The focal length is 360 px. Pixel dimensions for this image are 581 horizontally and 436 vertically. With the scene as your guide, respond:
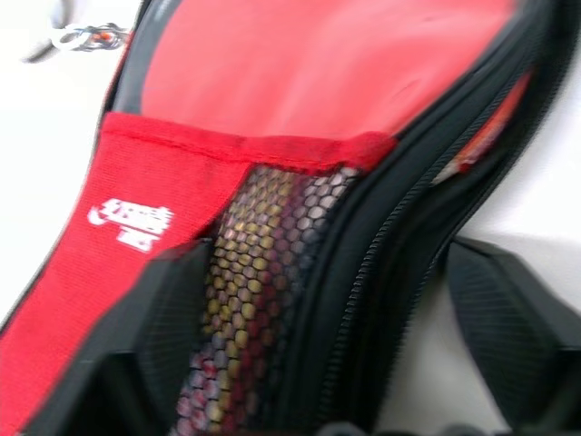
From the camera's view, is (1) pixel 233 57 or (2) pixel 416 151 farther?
(1) pixel 233 57

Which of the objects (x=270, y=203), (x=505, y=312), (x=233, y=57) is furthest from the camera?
(x=233, y=57)

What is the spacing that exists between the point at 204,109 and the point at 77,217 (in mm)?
62

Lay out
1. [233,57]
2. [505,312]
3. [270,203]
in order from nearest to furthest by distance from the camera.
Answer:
[505,312] → [270,203] → [233,57]

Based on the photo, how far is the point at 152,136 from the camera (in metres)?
0.13

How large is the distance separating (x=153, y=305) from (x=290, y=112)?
0.243 ft

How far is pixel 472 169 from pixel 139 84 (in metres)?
0.13

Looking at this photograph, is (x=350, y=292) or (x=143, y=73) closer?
(x=350, y=292)

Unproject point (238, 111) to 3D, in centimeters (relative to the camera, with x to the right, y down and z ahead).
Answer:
(-1.6, -3.7, 12.5)

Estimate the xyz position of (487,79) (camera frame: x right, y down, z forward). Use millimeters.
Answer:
(55, -37, 95)

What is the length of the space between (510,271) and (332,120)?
0.06 meters

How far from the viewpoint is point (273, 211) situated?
98 mm

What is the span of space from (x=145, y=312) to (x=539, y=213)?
4.11 inches

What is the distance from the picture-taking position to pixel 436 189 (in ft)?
0.31

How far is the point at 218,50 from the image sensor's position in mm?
141

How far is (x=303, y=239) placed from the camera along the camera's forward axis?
91mm

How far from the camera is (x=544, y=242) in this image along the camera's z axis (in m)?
0.10

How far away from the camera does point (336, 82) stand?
110mm

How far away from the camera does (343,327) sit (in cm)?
8.2

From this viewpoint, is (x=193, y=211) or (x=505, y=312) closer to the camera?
(x=505, y=312)

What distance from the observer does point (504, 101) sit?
0.10 metres

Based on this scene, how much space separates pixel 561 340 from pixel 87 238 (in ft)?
0.45

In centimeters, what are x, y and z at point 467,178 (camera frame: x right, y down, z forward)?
(5.0, -1.1, 9.7)
